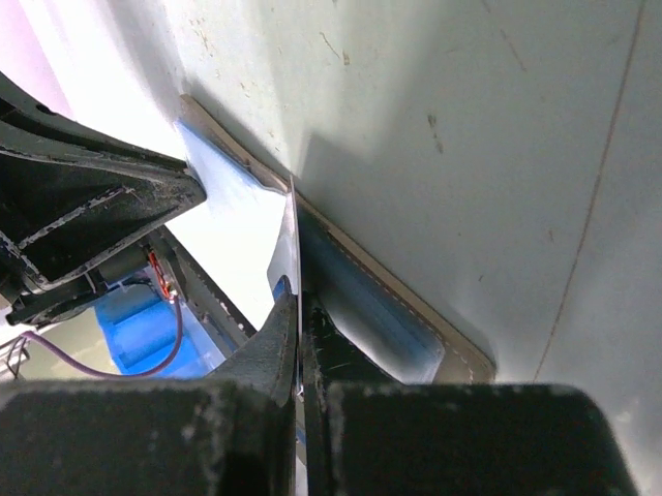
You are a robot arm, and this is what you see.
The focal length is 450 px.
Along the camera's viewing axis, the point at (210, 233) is 26.1 cm out.
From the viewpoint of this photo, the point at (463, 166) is 8.3 cm away.
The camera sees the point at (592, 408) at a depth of 3.5 cm.
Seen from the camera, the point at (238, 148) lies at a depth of 16.3 cm.
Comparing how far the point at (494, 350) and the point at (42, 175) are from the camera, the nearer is the point at (494, 350).
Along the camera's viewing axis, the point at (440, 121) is 8.3 cm out.
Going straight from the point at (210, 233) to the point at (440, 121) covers 20.1 cm.
